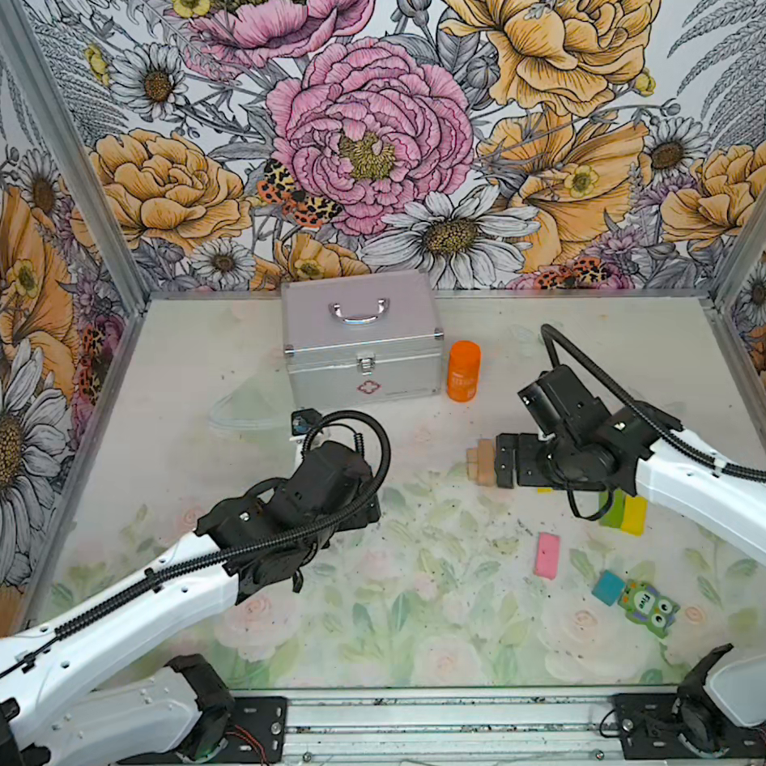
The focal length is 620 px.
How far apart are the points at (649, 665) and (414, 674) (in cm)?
31.1
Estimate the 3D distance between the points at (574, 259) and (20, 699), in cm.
108.7
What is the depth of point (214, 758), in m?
0.73
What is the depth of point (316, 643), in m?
0.82
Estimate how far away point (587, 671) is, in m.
0.81
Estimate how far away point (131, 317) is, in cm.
127.2
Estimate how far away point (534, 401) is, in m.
0.67
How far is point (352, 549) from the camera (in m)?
0.91
